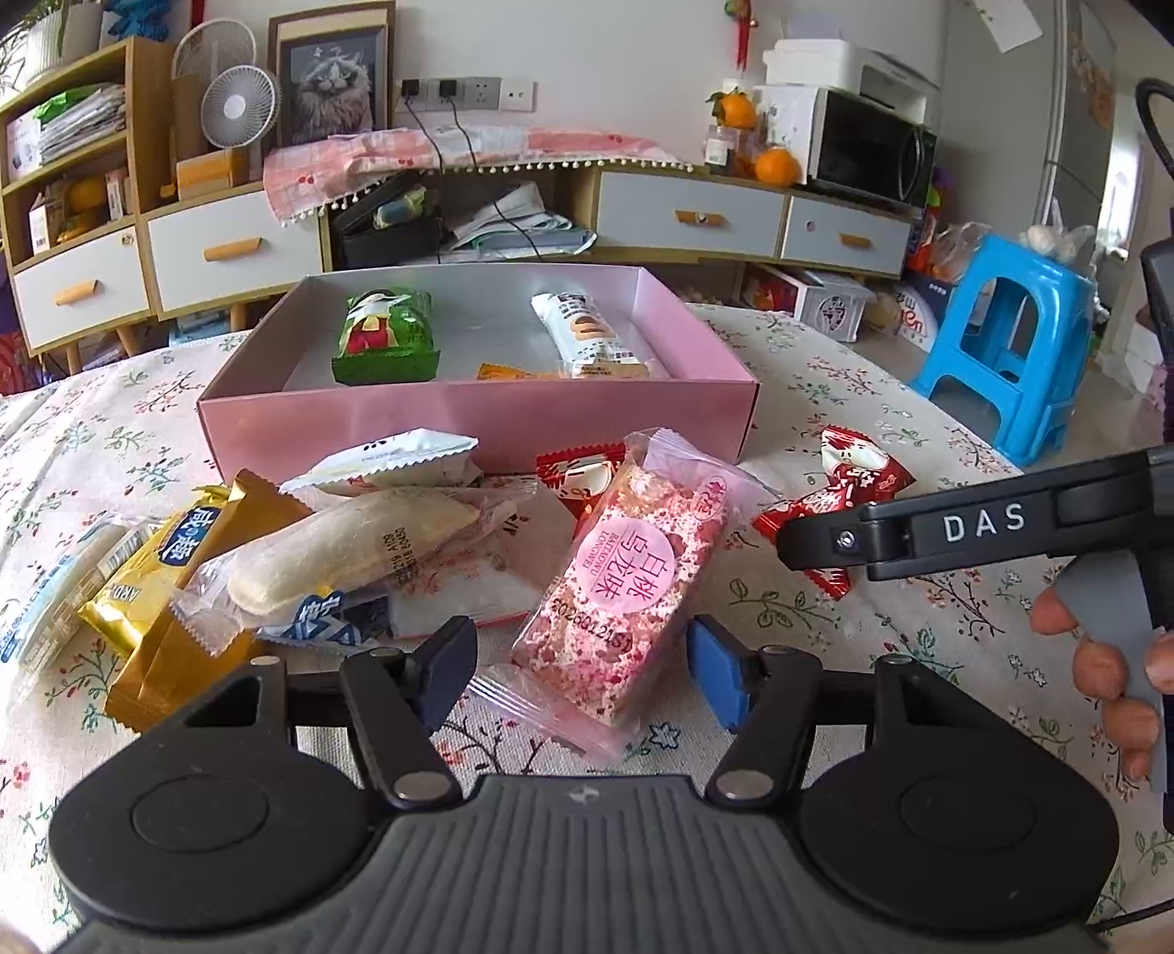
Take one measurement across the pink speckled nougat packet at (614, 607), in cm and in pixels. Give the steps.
Real size ≈ 8.6 cm
Edge pixels: (541, 729), (707, 457)
Apparent size = √((707 - 541)² + (729 - 457)²) = 319 px
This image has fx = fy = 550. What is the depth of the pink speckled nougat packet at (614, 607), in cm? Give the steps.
Depth = focal length · real size / apparent size = 550 · 8.6 / 319 = 14.8 cm
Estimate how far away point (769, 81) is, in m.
1.035
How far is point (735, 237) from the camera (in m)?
1.101
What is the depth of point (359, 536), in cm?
14.5
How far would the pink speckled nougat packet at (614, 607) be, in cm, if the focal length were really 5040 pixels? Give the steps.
Depth = focal length · real size / apparent size = 5040 · 8.6 / 319 = 135.9 cm
